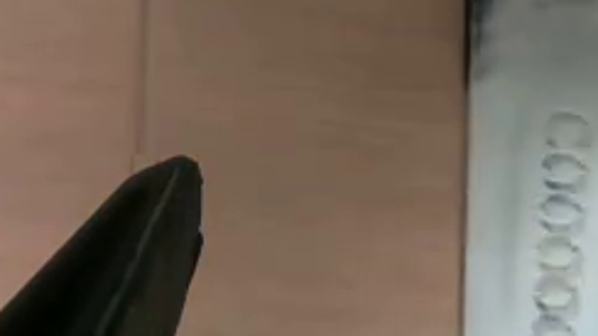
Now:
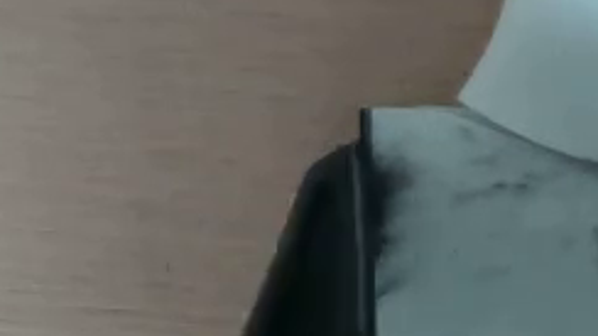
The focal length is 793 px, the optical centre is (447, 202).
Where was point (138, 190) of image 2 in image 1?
[300, 4]
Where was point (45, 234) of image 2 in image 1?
[231, 34]
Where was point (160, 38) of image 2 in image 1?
out of view
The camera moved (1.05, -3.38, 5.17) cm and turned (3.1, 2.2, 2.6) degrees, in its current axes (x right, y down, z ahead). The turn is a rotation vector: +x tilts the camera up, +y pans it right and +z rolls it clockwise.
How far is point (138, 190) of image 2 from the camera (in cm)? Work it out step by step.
Match in image 1: (300, 4)
Lens distortion: small
Without the rotation = (300, 4) rotated by (-3.1, -2.2, -2.6) degrees = (262, 55)
Disparity in y = 55 - 190 = -135 px
Pixels from centre = 55 - 202 = -147 px
Depth = (focal length × move down - pixels from centre × move ahead) / disparity = (793 × (-3.38) - (-147) × 5.17) / (-135) = (-2680.34 - (-759.99)) / (-135) = -1920.35 / (-135) = 14.2 cm
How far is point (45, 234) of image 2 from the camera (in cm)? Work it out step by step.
Match in image 1: (231, 34)
Lens distortion: small
Without the rotation = (231, 34) rotated by (-3.1, -2.2, -2.6) degrees = (194, 87)
Disparity in x = 194 - 45 = 149 px
Pixels from centre = 194 - 447 = -253 px
Depth = (focal length × move right - pixels from centre × move ahead) / disparity = (793 × 1.05 - (-253) × 5.17) / 149 = (832.65 - (-1308.01)) / 149 = 2140.66 / 149 = 14.4 cm
